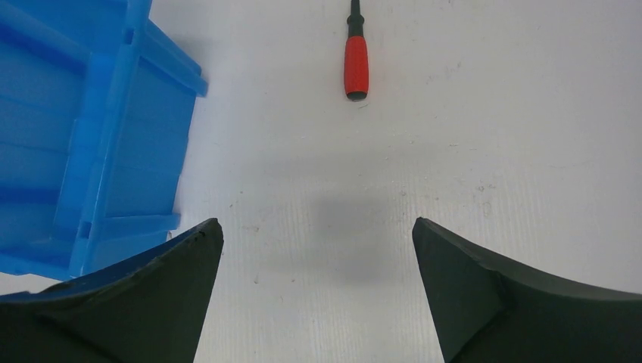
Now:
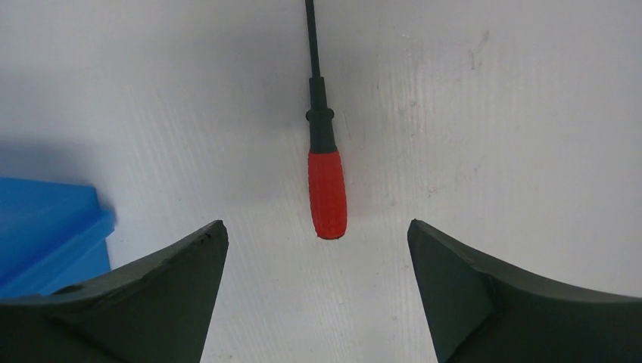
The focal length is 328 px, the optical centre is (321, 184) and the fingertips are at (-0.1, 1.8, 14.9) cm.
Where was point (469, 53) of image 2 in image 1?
out of view
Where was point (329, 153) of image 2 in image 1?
[357, 39]
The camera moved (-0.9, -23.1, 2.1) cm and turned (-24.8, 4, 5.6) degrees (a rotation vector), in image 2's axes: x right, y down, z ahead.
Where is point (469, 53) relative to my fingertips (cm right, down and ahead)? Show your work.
Match in image 1: out of view, so can't triangulate
Depth ≈ 18.3 cm
Right of the camera ≈ 8.4 cm
Down from the camera ≈ -7.4 cm
From the fingertips = (right, down, depth) - fingertips = (8.4, -7.4, 18.3) - (-0.1, 1.8, 14.9) = (8.5, -9.2, 3.4) cm
Between the fingers? no
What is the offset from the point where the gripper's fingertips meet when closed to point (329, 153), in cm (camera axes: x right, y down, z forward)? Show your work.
Match in image 1: (357, 39)
Lens distortion: small
With the camera's turn undone = (357, 39) rotated by (24.8, -4, -5.6) degrees = (314, -190)
Parallax in y = -190 - 153 = -343 px
Pixels from centre = -190 - 184 = -374 px
Depth = (focal length × move down - pixels from centre × move ahead) / parallax = (328 × (-23.1) - (-374) × 2.1) / (-343) = (-7576.8 - (-785.4)) / (-343) = -6791.4 / (-343) = 19.8 cm
Right of the camera = (x - centre x) × depth / focal length = (329 - 321) × 19.8 / 328 = 0.5 cm
Down from the camera = (y - centre y) × depth / focal length = (153 - 184) × 19.8 / 328 = -1.9 cm
From the fingertips = (right, down, depth) - fingertips = (0.5, -1.9, 19.8) - (-0.1, 1.8, 14.9) = (0.6, -3.7, 4.9) cm
Between the fingers? no
